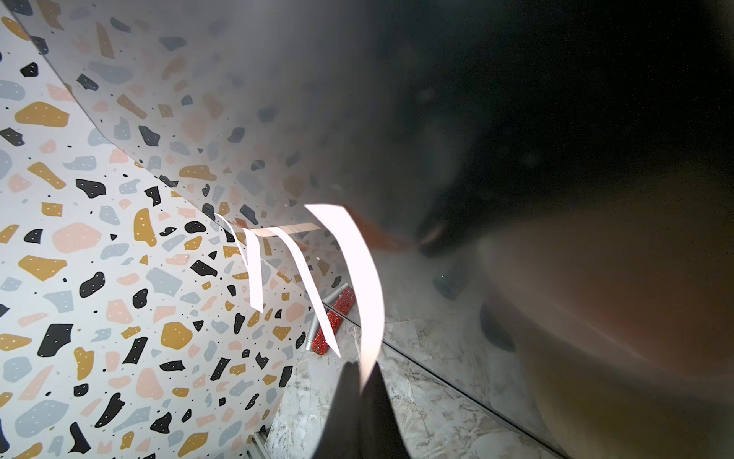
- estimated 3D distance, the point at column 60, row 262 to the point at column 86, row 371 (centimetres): 20.5
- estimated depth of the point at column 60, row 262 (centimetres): 47.6
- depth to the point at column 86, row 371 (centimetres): 50.0
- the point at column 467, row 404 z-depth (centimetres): 41.2
